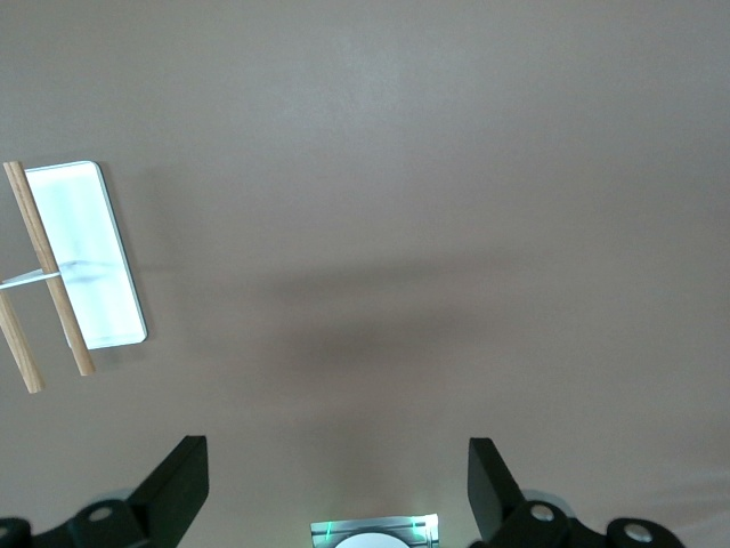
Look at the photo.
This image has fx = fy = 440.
Which is closer: the spot at (400, 34), the spot at (94, 485)?
=> That would be the spot at (400, 34).
Give the depth of the spot at (145, 136) relative to the camera.
=> Estimated at 20.7 inches.
How far does the spot at (371, 101) lie from the point of view of this shot?
=> Looks like 20.4 inches.
Is distance camera to the spot at (159, 133) smaller than 9 inches? Write 1 for yes and 0 for no.
=> 0
If I'm looking through this camera, how far away is the spot at (625, 337)?
=> Looks like 23.5 inches.
Please tell me the depth of the spot at (415, 504) as seen from the camera.
=> It's 26.4 inches away.
